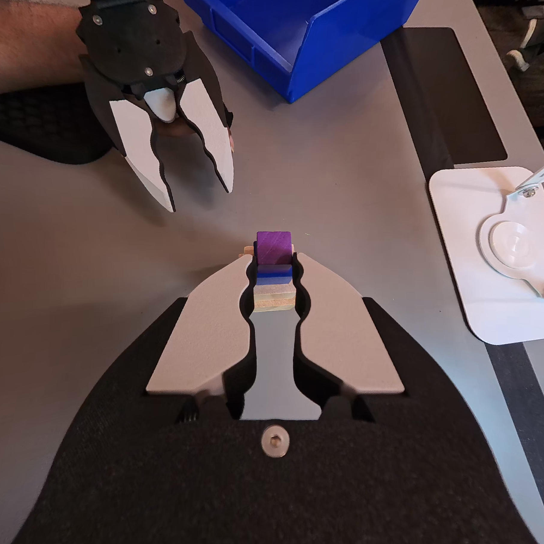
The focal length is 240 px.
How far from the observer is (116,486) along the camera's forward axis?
4.4 cm

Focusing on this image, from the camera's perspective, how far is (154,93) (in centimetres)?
21.6

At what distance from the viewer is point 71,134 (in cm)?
27.6

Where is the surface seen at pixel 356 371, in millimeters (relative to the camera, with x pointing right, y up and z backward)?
(24, -28, -67)

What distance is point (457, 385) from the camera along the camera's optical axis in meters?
0.257

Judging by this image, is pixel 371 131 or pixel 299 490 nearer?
pixel 299 490

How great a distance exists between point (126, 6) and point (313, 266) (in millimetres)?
243

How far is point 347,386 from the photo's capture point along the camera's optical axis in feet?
0.208

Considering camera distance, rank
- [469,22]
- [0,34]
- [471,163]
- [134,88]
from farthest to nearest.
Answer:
[469,22]
[471,163]
[0,34]
[134,88]

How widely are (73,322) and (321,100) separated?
16.05 inches

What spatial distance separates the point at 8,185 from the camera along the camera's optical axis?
0.898ft

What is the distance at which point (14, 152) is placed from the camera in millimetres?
284

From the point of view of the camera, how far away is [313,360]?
70mm

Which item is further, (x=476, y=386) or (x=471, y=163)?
(x=471, y=163)

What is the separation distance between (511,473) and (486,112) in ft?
1.528

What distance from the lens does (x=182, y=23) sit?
1.153 ft

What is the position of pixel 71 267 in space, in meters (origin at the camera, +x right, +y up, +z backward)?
(-0.211, 0.005, -0.258)

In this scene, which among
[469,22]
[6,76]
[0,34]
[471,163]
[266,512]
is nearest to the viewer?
[266,512]

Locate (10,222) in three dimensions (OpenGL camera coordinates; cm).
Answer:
(-28.1, 5.3, -26.4)

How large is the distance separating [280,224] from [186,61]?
167mm

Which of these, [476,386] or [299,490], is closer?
[299,490]

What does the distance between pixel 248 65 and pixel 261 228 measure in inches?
9.64

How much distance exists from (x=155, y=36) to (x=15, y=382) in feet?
1.063
